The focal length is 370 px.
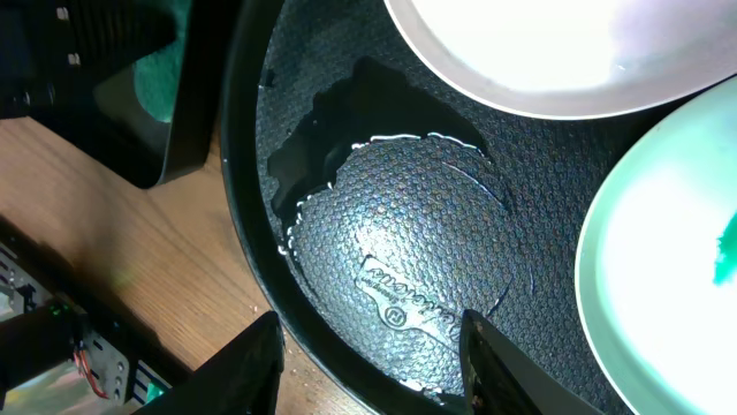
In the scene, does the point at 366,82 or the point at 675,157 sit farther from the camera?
the point at 366,82

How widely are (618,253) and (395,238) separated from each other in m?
0.118

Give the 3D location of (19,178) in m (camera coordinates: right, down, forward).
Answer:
(-0.381, -0.031, 0.407)

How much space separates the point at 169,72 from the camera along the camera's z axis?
24.4cm

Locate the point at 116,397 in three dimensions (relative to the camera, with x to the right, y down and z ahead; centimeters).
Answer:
(-24.7, 19.0, 36.8)

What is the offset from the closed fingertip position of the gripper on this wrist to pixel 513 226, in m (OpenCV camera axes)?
(0.081, -0.024, 0.109)

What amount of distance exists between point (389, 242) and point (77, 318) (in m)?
0.351

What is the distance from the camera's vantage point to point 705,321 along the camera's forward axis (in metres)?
0.175

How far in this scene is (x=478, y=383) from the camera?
8.8 cm

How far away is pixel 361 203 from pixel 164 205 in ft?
0.615

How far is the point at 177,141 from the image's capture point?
250 mm

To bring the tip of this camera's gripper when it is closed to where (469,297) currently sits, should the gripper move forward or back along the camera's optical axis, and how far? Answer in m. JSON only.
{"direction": "forward", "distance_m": 0.127}

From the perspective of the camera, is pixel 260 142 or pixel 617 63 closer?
pixel 617 63

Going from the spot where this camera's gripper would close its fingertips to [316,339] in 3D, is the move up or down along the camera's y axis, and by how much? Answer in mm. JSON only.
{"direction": "down", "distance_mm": 60}

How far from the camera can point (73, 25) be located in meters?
0.186

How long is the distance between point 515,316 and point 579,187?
0.080 metres

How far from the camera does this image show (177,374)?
0.354m

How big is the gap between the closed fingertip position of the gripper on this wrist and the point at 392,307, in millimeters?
154

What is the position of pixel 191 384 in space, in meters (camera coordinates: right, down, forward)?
(-0.029, 0.029, 0.061)

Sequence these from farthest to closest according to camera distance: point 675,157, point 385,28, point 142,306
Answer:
point 142,306 → point 385,28 → point 675,157

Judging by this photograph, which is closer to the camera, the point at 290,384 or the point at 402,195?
the point at 402,195

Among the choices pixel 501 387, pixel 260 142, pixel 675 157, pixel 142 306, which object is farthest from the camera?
pixel 142 306

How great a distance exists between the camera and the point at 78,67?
19.2cm

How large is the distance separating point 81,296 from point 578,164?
47.5 centimetres

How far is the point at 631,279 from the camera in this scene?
0.183 meters

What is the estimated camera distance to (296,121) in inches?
9.61

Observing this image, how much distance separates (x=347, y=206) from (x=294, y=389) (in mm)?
165
